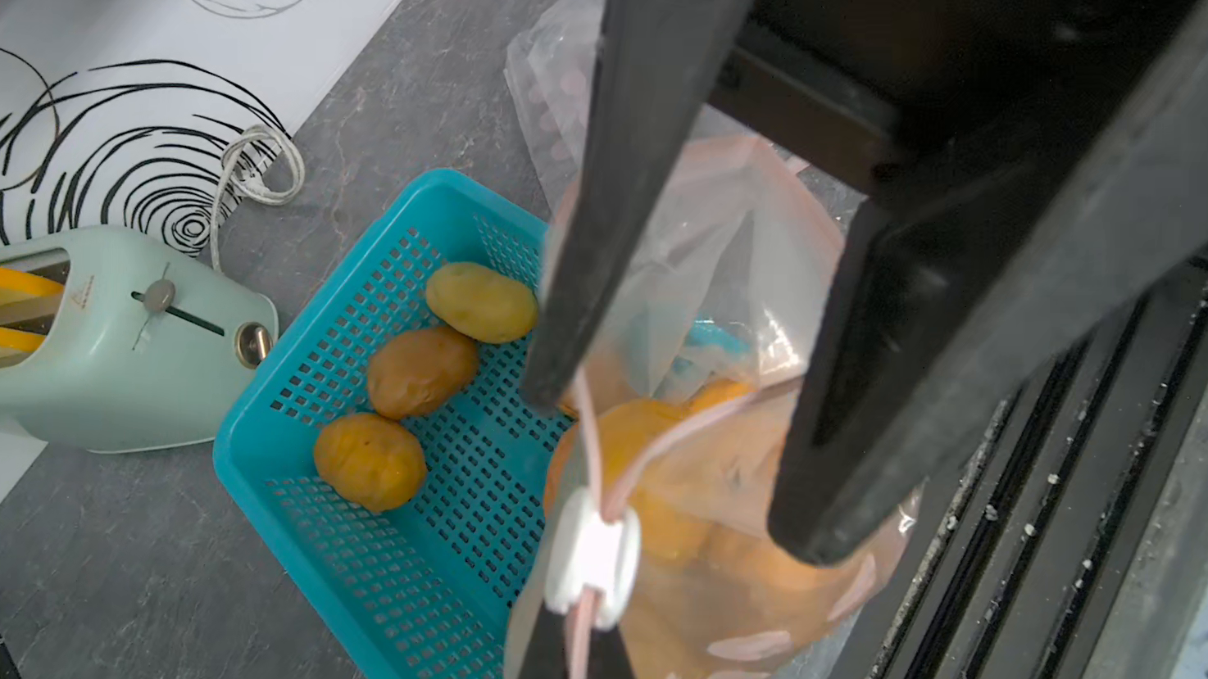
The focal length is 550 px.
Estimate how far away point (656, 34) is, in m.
0.062
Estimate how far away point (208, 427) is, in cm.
48.1
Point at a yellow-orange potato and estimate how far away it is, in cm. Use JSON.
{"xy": [422, 369], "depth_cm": 42.0}
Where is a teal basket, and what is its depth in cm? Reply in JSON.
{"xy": [410, 577], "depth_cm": 38.7}
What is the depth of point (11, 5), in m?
0.445
